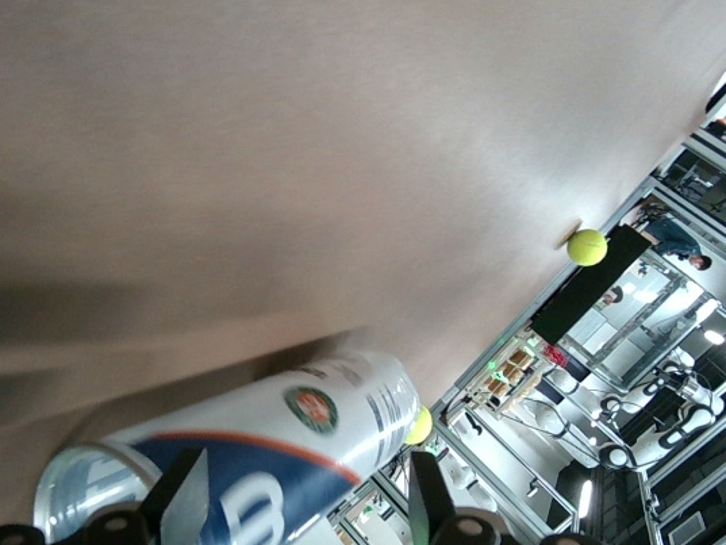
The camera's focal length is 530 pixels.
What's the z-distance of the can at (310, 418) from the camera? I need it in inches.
8.7 in
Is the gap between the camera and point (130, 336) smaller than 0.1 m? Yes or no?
No
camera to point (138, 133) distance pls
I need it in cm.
10.9 cm
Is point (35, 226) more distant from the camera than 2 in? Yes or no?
Yes
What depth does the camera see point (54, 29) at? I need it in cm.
8.3 cm
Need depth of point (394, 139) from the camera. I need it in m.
0.198 m
